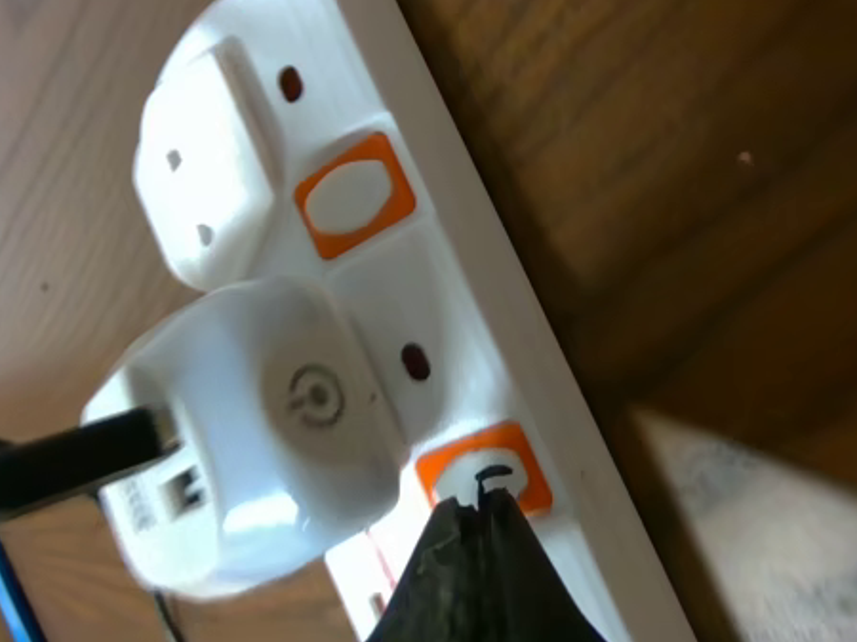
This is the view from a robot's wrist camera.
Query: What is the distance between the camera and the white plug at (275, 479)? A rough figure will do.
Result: approx. 0.09 meters
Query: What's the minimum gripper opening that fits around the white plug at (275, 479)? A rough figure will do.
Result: approx. 0.04 meters
